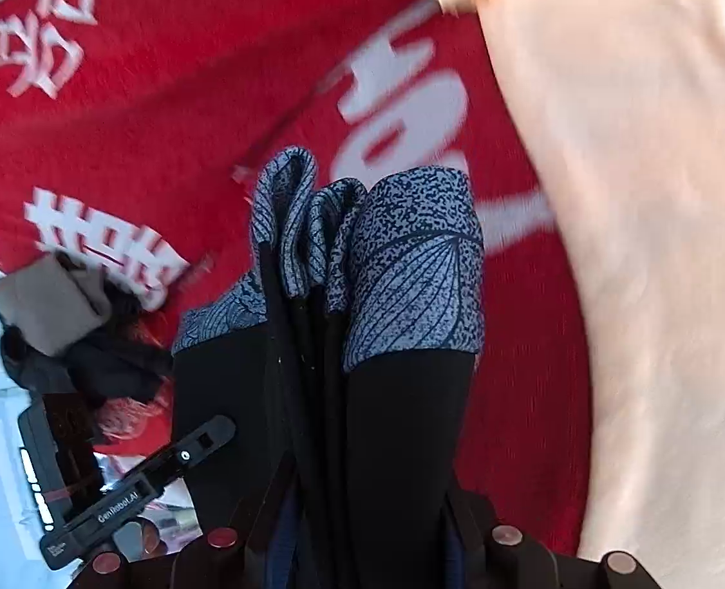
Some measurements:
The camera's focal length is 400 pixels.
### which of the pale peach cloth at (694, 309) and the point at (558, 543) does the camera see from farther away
the point at (558, 543)

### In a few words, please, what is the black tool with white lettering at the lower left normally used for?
Gripping and picking things up

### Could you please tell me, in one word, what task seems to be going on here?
Folding

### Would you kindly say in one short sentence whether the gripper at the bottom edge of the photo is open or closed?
The gripper is open, with its jaws apart.

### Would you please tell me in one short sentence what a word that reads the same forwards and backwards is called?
Such a word is called a palindrome.

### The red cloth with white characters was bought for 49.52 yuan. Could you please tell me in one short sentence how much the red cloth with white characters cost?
The red cloth cost 49.52 yuan.

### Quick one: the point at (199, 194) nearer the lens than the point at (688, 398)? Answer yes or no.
no

